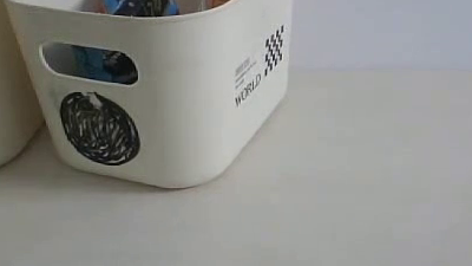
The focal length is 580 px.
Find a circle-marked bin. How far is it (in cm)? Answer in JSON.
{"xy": [171, 130], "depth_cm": 42.9}
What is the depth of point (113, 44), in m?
0.389
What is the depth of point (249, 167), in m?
0.497
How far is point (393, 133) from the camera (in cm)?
54.8
